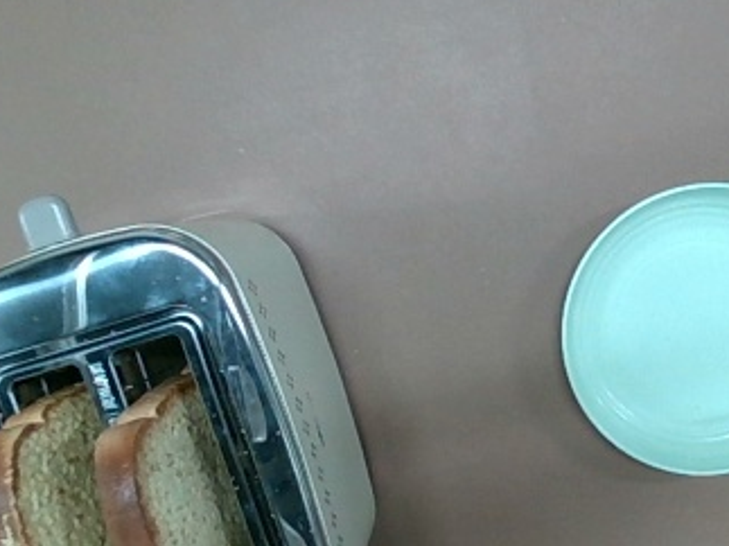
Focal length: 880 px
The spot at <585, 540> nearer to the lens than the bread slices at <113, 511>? no
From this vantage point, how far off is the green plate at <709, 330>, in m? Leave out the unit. 0.576
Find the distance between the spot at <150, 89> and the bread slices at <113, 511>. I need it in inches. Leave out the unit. 12.5
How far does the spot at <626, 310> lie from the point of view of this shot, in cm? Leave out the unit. 58.1
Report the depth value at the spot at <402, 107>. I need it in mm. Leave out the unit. 594
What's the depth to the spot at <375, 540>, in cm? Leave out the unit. 62.3
